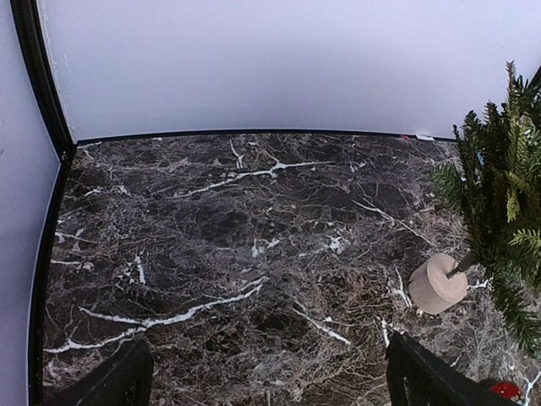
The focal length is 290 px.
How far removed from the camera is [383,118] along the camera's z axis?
0.605m

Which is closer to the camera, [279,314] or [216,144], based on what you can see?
[279,314]

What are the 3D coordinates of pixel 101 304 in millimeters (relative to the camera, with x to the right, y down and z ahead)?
(-192, 118, 292)

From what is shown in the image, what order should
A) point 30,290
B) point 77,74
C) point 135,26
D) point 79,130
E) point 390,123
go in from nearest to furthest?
point 30,290, point 135,26, point 77,74, point 79,130, point 390,123

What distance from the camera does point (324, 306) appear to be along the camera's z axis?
341 mm

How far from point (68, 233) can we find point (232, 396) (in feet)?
0.975

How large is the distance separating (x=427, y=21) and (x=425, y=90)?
6.98 inches

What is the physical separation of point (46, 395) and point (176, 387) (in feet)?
0.517

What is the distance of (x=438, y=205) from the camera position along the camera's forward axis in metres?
0.491

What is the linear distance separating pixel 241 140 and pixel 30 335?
0.460m

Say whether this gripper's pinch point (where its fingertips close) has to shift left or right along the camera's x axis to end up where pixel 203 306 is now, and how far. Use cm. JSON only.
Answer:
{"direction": "left", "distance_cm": 7.2}

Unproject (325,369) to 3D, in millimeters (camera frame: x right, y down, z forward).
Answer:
(71, 189, 291)

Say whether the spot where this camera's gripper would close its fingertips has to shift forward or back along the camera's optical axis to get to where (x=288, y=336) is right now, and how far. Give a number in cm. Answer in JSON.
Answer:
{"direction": "forward", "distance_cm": 21.8}

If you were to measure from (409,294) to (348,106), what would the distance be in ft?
1.265

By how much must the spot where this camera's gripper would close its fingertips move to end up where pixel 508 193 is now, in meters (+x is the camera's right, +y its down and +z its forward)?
(0.185, -0.062, 0.074)

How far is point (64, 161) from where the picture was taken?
1.497 feet

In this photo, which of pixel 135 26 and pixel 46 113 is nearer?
pixel 135 26

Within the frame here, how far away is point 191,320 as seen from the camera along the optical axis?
0.304 meters

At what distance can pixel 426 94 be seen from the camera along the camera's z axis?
563mm

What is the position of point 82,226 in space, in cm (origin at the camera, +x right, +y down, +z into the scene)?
(-25.2, 3.1, 34.9)

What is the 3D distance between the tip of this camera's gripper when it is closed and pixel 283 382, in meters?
0.232

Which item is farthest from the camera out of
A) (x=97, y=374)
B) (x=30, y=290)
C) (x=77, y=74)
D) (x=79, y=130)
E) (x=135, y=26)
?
(x=79, y=130)

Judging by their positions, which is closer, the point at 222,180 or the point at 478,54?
the point at 222,180

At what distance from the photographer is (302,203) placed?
437 mm

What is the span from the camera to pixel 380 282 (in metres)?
0.372

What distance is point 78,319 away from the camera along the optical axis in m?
0.274

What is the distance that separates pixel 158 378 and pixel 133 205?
9.25 inches
